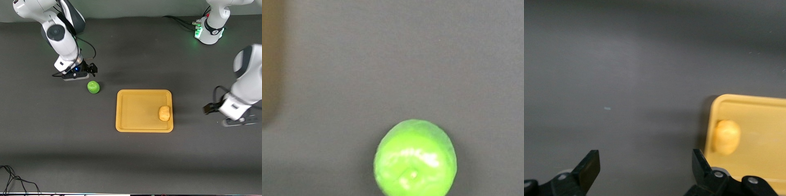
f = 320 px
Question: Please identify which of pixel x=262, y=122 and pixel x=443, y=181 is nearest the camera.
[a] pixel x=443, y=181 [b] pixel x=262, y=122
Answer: [a]

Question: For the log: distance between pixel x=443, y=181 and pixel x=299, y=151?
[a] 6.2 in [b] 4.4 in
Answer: [a]

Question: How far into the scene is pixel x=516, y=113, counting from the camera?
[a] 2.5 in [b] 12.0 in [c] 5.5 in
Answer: [b]

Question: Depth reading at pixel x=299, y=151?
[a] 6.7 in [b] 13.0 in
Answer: [b]

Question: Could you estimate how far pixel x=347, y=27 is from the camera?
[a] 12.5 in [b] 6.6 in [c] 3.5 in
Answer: [a]

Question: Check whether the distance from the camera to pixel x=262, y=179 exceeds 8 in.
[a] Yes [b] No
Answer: [a]

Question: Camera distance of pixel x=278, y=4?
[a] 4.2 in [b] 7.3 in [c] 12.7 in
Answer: [c]

